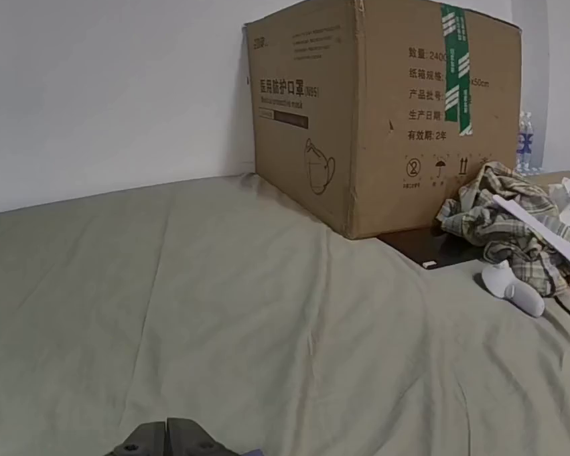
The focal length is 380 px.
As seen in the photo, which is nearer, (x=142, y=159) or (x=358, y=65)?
(x=358, y=65)

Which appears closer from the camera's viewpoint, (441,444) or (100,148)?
(441,444)

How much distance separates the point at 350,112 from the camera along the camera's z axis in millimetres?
725

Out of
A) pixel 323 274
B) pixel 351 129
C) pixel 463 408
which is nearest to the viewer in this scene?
pixel 463 408

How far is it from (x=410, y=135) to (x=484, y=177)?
229mm

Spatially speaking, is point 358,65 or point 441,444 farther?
point 358,65

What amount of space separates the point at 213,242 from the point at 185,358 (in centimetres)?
34.5

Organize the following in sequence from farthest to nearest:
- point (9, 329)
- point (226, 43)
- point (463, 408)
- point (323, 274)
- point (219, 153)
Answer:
1. point (219, 153)
2. point (226, 43)
3. point (323, 274)
4. point (9, 329)
5. point (463, 408)

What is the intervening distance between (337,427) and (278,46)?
0.900 meters

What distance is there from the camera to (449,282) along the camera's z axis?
0.637m

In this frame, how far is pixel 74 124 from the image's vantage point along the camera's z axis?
1.003m

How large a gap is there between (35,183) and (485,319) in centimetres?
121.5

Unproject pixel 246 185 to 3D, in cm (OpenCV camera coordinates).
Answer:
(-11.1, -12.6, 113.6)

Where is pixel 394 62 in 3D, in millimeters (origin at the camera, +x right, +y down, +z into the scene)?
(224, -313, 690)

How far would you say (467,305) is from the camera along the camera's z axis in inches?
22.62

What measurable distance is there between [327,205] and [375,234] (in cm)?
12.9

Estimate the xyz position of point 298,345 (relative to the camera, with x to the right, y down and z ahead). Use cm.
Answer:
(2.1, 14.7, 47.3)

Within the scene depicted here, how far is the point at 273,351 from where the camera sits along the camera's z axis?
45.8cm

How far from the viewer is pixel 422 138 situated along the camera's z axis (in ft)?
2.542

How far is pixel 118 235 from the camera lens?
774 millimetres

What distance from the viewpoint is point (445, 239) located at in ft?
2.646

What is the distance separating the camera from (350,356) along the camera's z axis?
459 mm

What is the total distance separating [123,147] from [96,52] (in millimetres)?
312
